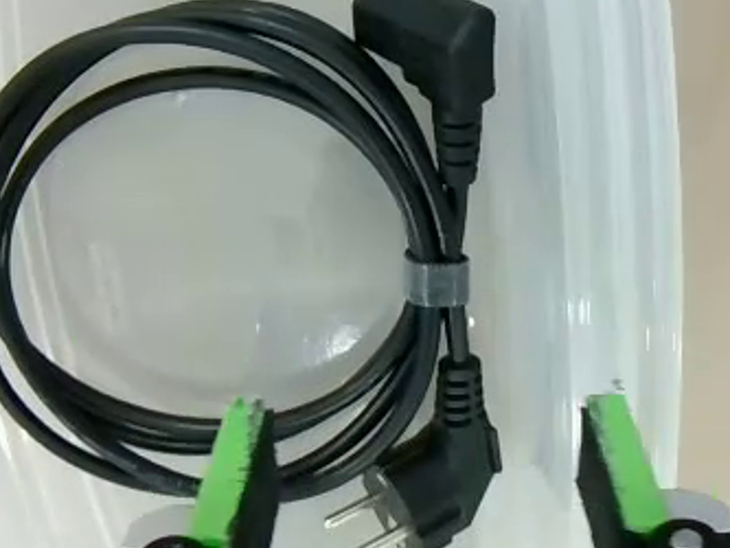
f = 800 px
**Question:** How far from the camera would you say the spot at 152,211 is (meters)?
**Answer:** 0.24 m

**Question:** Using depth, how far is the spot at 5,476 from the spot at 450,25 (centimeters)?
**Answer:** 22 cm

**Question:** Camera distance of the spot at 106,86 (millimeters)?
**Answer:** 226 mm

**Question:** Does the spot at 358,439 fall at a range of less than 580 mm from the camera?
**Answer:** Yes

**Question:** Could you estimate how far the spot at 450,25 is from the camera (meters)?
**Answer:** 0.18 m

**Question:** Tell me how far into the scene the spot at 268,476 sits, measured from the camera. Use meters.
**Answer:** 0.14 m

